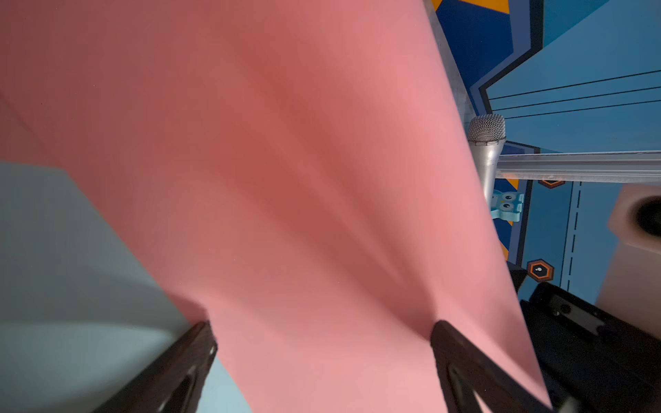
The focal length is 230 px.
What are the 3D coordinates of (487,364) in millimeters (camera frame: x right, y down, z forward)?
(51, 47, 72)

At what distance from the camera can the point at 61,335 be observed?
6.8 cm

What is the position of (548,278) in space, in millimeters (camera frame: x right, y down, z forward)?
(486, 153, 497)

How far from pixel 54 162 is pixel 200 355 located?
0.239ft

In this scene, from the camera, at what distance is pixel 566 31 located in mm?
244

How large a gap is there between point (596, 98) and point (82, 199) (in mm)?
542

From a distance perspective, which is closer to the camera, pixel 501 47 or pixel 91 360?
pixel 91 360

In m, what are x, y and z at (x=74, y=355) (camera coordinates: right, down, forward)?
(-0.075, 0.043, 0.070)

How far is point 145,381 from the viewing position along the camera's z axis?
0.064 metres

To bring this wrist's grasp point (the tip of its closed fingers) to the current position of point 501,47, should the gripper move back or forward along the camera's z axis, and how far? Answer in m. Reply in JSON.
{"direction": "forward", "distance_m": 0.183}

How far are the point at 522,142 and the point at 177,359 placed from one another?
2.121ft

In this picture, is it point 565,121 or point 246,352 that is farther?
point 565,121

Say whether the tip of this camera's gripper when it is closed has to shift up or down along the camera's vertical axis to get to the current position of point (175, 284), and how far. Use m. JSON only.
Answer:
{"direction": "up", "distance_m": 0.022}

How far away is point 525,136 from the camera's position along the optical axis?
0.462 meters

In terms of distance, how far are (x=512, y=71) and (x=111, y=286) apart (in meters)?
0.445

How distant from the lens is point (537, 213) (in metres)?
0.528

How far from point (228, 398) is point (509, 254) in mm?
659

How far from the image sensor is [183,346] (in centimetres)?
7.8

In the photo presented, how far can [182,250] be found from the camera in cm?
8.7

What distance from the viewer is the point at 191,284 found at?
0.296 ft

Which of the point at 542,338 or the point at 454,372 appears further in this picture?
the point at 542,338

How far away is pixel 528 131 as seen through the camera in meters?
0.445

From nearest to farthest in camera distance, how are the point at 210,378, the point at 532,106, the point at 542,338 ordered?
the point at 210,378 < the point at 542,338 < the point at 532,106

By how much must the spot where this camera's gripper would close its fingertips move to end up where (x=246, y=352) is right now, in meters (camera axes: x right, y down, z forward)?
(-0.034, 0.012, 0.007)

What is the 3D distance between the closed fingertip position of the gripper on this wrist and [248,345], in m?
0.035

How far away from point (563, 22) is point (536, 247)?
45.3cm

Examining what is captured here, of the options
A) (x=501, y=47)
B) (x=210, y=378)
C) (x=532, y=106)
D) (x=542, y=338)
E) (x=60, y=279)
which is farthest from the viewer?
(x=532, y=106)
